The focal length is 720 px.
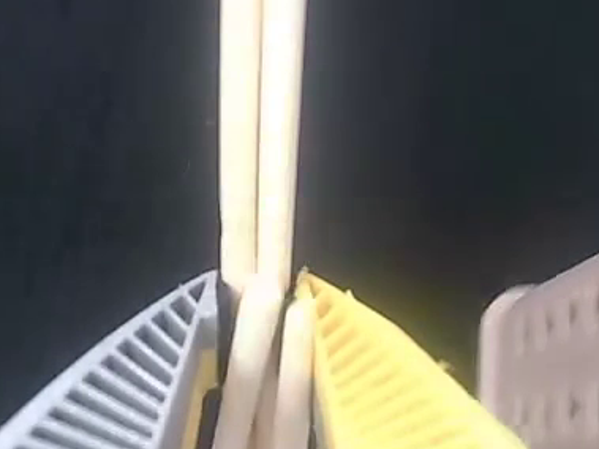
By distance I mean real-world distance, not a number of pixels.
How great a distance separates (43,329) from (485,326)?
16.8 centimetres

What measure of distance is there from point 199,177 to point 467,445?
218mm

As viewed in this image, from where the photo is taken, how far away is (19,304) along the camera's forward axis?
27.1 centimetres

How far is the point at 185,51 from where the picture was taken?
314 mm

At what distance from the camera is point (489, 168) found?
30.9 centimetres

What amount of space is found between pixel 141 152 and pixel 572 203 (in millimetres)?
184

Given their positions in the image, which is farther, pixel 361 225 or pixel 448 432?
pixel 361 225

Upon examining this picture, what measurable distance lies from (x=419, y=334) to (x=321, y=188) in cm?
7.1

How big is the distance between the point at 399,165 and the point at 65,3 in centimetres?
16.3

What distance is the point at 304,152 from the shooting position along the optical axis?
30.3cm

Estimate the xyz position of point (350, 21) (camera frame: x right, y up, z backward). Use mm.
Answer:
(23, 94, -328)

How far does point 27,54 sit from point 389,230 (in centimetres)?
17.0

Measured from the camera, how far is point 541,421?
0.739ft

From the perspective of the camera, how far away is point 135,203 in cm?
28.8

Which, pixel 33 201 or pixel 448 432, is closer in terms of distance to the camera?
pixel 448 432

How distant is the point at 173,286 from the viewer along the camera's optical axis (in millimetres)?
279

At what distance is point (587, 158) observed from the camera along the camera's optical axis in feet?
1.039

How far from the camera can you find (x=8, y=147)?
0.290 meters

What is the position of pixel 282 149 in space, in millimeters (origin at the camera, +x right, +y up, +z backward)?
(-3, 13, -124)

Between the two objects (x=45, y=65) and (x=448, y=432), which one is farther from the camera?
(x=45, y=65)

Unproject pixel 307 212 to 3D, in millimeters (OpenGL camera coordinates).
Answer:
(3, 5, -294)
